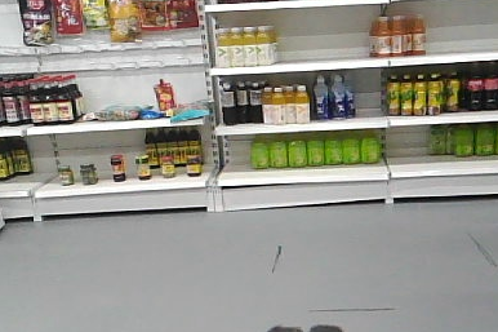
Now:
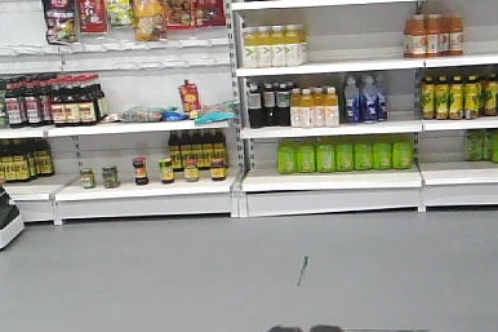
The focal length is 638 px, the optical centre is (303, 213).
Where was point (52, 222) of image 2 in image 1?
[31, 219]
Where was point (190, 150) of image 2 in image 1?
[166, 147]
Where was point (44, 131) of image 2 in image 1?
[23, 130]
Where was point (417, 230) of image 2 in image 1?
[385, 220]
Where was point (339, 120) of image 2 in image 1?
[310, 117]
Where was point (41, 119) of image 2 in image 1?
[20, 118]
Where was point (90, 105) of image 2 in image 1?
[68, 104]
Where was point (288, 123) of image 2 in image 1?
[261, 120]
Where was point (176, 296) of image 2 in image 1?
[156, 284]
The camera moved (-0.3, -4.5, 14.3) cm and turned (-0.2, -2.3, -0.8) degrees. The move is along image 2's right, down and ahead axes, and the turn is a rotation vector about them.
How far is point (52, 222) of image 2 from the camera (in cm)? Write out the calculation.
In image 1: (31, 219)
Lens distortion: small
With the camera's turn undone = (31, 219) rotated by (0.2, 2.3, 0.8) degrees = (61, 213)
Disparity in x = 61 − 52 = 9 px, too small to triangulate
Depth ≈ 324.2 cm
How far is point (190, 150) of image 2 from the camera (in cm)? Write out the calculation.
In image 1: (166, 147)
Lens distortion: small
With the camera's turn undone = (166, 147) rotated by (0.2, 2.3, 0.8) degrees = (193, 144)
Disparity in y = 144 − 150 = -6 px, too small to triangulate
Depth ≈ 335.7 cm
